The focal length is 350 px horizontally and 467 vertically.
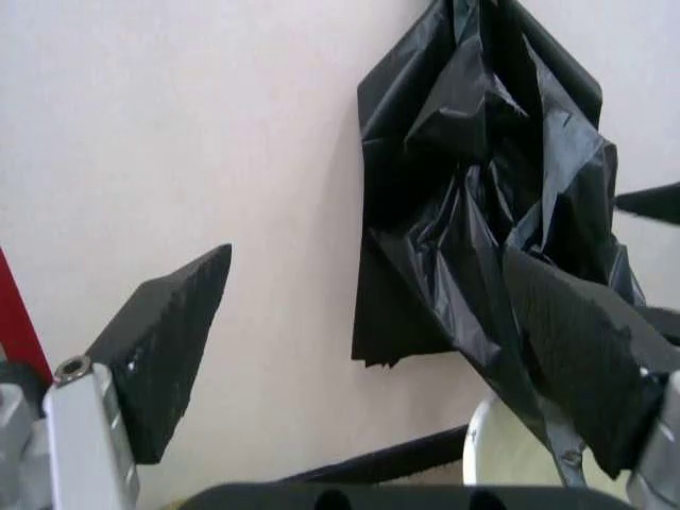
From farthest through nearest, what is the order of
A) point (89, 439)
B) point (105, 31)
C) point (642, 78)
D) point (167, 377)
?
point (642, 78) > point (105, 31) > point (167, 377) > point (89, 439)

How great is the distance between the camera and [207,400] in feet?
1.71

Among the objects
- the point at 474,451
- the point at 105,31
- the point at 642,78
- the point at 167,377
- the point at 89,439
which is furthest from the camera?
the point at 642,78

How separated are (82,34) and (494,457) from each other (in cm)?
56.3

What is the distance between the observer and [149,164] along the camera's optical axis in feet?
1.39

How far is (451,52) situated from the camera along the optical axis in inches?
15.51

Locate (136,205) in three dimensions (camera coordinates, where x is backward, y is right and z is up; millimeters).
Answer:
(-433, -258, 53)

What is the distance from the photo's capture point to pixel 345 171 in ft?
1.52

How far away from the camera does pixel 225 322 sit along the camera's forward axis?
0.49m

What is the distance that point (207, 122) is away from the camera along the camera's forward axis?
420mm

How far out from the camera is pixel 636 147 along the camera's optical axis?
1.709 ft

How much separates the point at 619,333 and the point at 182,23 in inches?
17.75

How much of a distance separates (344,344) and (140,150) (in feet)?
1.12

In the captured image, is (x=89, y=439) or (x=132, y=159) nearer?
(x=89, y=439)

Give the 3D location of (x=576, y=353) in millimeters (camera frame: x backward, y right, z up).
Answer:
(-88, 61, -18)

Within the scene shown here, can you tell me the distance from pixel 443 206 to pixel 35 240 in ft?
1.64

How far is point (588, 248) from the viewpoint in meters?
0.29

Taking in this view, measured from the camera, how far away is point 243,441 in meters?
0.55

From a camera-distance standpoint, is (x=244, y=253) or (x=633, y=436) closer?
(x=633, y=436)

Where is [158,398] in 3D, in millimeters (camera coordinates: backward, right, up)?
(-81, -43, -25)

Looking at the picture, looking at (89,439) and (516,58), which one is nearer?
(89,439)

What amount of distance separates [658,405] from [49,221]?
1.832 ft

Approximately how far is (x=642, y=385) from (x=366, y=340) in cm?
40.2
